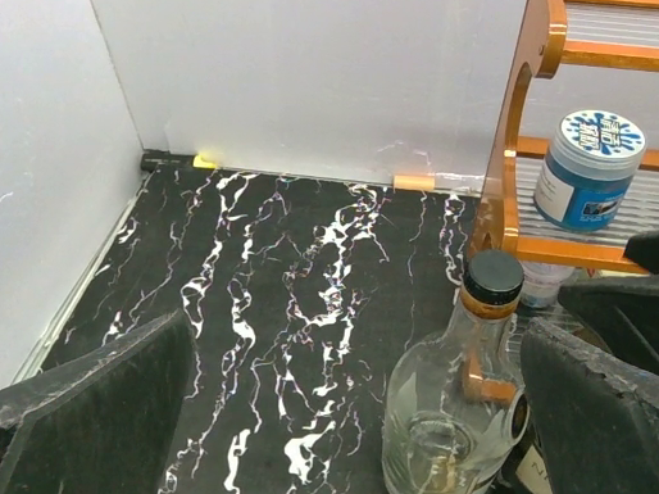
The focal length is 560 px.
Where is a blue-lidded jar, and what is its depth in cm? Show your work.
Position in the image: (596, 148)
Opposite edges: (561, 226), (614, 113)
Apparent span = sqrt((614 - 561)^2 + (226 - 113)^2) = 125 px
Physical span ≈ 9.0 cm
Distance = focal length * physical span / apparent span = 560 * 9.0 / 125 = 40.3 cm
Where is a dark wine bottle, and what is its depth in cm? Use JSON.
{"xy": [521, 489], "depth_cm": 39.0}
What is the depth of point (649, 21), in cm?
37.0
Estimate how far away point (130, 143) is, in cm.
69.9
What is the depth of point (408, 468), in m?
0.378
